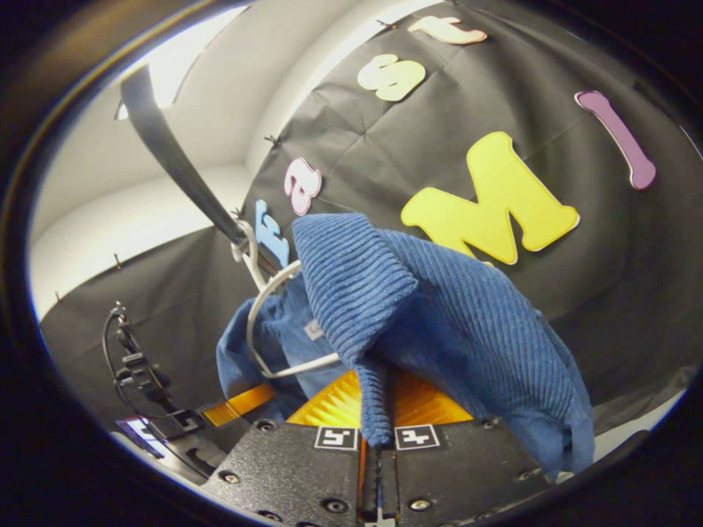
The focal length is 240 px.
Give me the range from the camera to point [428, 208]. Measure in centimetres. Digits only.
51.7

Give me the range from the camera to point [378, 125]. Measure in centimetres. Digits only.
58.6

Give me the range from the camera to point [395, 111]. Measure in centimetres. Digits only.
53.6

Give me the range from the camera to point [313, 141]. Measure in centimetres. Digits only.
77.9

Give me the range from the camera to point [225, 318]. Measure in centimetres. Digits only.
110.9

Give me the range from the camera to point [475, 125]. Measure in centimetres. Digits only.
40.0

